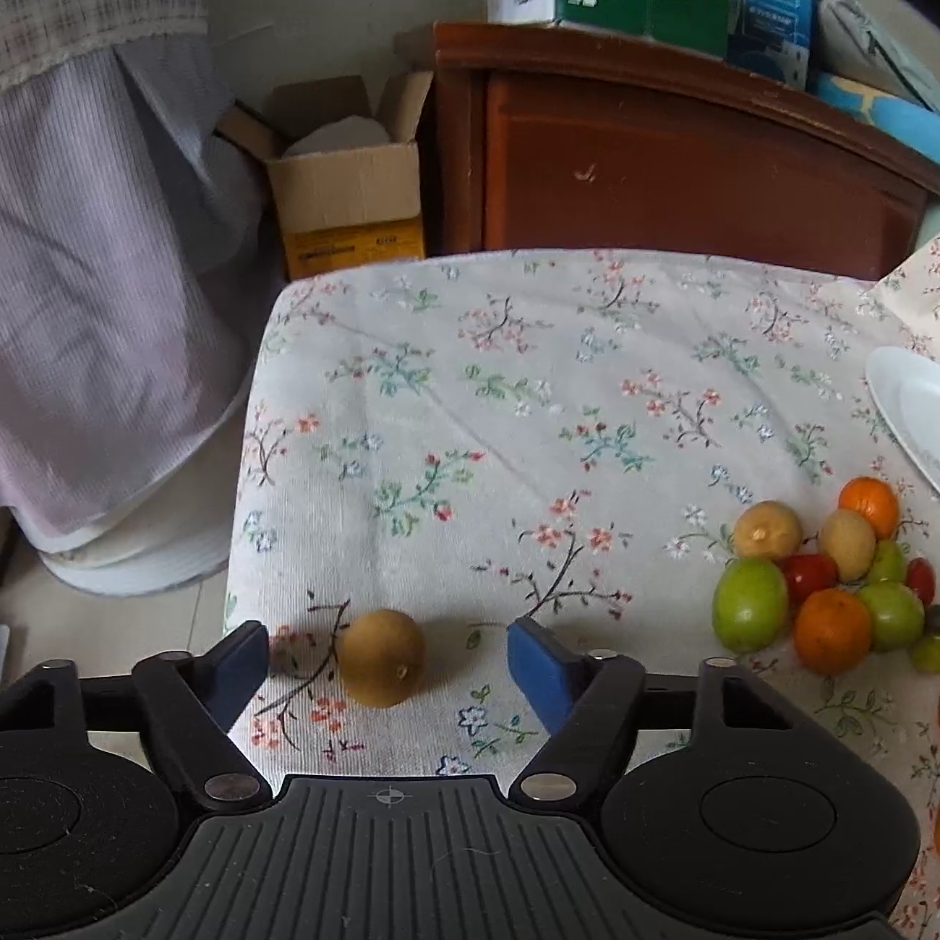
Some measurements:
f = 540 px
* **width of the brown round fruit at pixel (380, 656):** 1.0 in
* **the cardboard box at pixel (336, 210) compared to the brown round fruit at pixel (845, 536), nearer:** The brown round fruit
